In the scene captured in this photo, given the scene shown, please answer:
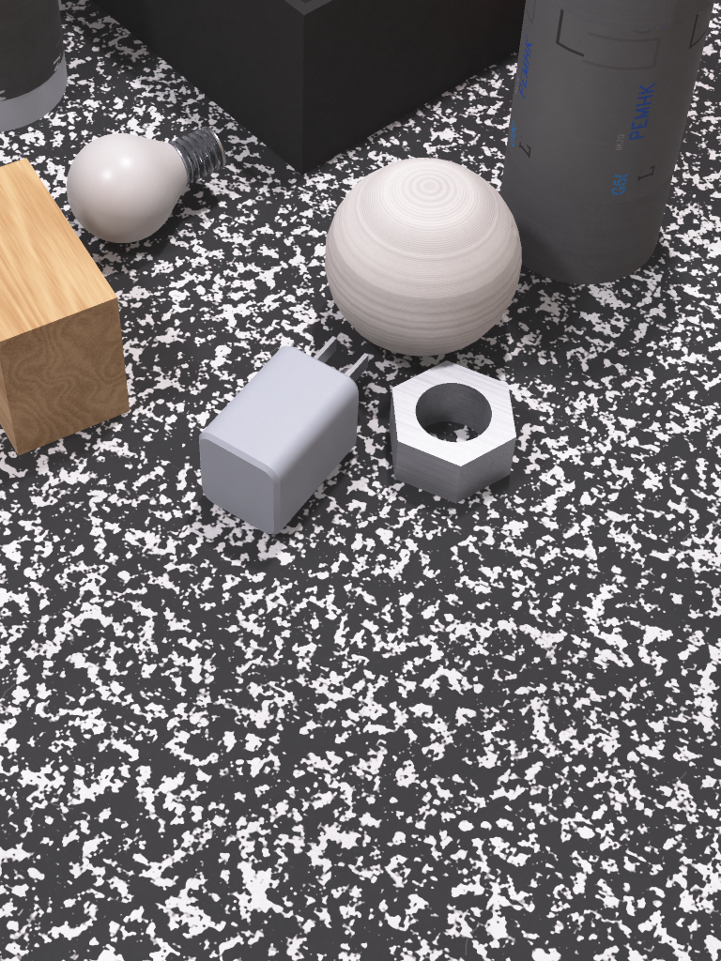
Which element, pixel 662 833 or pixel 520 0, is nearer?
pixel 662 833

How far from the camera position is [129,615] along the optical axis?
0.56m

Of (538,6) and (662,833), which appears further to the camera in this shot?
(538,6)

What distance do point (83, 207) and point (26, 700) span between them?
18.6 centimetres

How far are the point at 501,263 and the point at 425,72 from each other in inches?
5.39

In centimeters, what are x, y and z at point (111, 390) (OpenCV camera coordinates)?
(-8.2, -3.0, 59.3)

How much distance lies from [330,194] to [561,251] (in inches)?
3.67

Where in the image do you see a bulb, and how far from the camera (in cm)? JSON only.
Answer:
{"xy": [137, 181], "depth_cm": 62.4}

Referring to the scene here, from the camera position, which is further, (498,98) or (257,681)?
(498,98)

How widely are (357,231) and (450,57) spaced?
144mm

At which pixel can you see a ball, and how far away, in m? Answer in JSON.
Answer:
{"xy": [422, 256], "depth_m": 0.574}

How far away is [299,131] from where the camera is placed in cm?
66.2

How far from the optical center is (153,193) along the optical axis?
0.63m

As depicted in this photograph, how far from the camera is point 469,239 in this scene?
1.893ft

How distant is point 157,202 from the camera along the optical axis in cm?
63.0

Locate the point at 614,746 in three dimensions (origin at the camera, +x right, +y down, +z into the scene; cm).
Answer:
(7.6, 7.9, 53.5)

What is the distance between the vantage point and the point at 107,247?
0.65m

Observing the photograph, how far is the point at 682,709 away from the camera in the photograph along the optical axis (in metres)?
0.54

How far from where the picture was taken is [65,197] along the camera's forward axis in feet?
2.18
